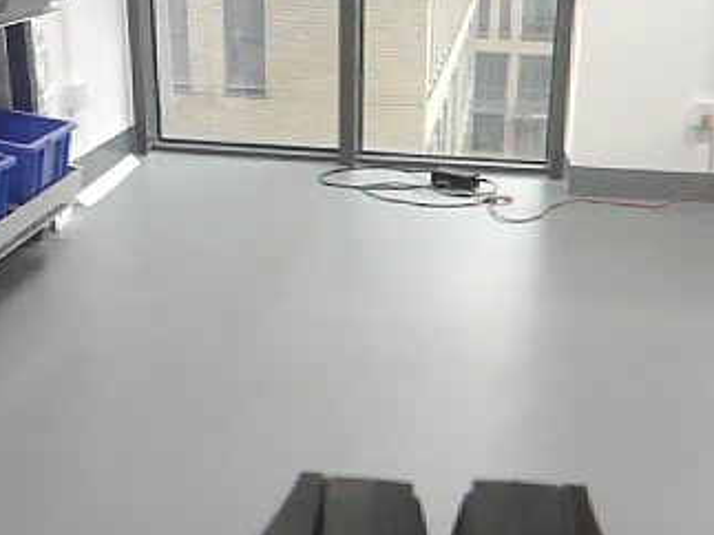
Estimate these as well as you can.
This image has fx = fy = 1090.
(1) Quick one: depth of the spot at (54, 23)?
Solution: About 11.0 ft
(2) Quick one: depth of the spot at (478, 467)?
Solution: About 6.6 ft
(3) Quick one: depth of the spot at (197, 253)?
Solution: About 10.2 ft
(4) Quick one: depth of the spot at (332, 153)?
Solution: About 12.8 ft
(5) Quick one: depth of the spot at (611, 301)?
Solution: About 9.1 ft
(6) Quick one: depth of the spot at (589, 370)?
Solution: About 7.9 ft
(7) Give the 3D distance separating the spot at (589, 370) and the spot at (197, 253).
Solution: About 4.1 ft
